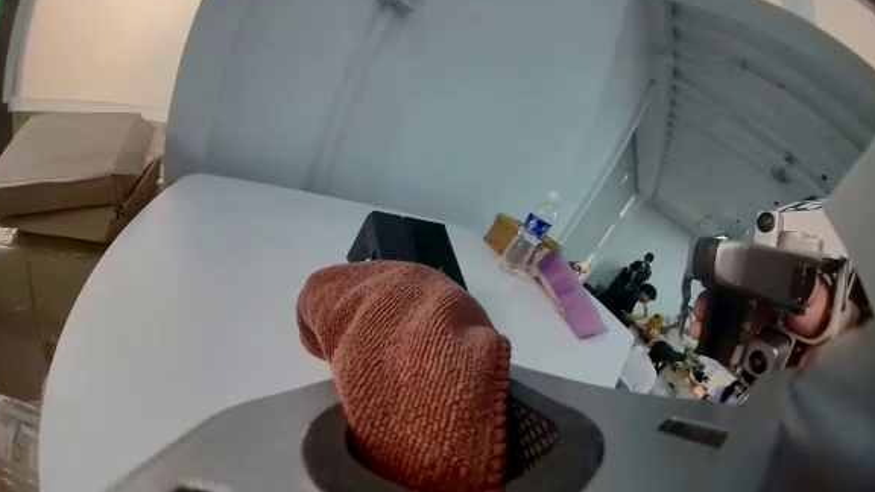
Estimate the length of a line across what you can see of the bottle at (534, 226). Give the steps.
Physical span ≈ 21.9 cm
Endpoints: (510, 270), (554, 192)
Span in pixels = √((554 - 510)² + (270 - 192)²) = 90 px
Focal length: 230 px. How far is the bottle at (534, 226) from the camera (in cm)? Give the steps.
Depth = focal length × physical span / span in pixels = 230 × 21.9 / 90 = 56.0 cm
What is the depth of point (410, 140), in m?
0.604
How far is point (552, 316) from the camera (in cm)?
48.5
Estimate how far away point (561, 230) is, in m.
1.818
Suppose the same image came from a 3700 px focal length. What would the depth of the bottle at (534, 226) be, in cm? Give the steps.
Depth = focal length × physical span / span in pixels = 3700 × 21.9 / 90 = 900.3 cm
